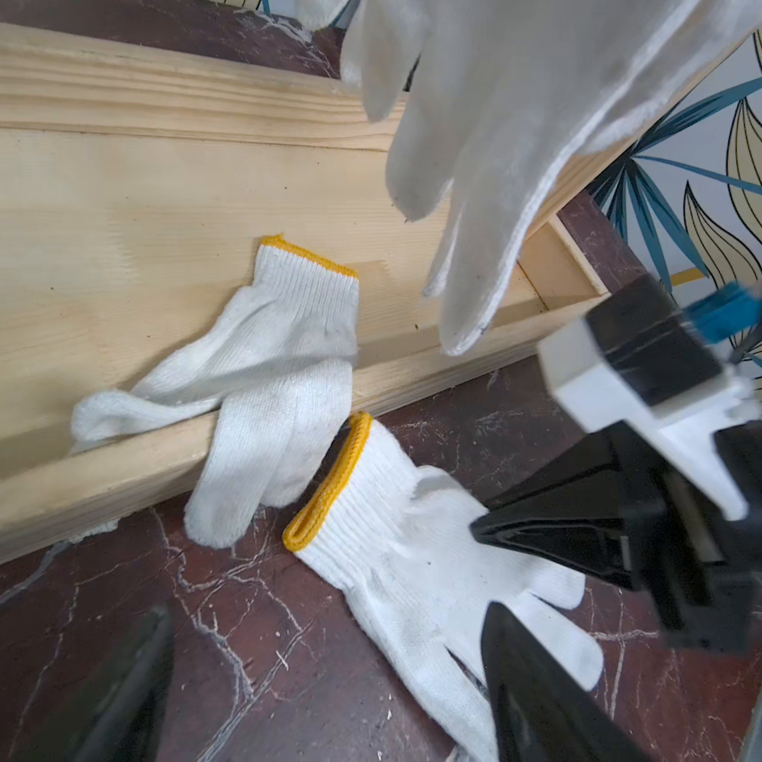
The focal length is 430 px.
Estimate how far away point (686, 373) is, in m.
0.137
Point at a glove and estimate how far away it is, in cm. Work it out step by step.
Position in the image: (206, 376)
Edge pixels: (196, 341), (313, 473)
Size in the image = √((313 − 196)² + (473 − 341)²) = 176 px
Actual size ≈ 9.1 cm
Depth = focal length × actual size / size in the image = 430 × 9.1 / 176 = 22.2 cm
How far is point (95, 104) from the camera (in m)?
0.247
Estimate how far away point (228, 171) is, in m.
0.309
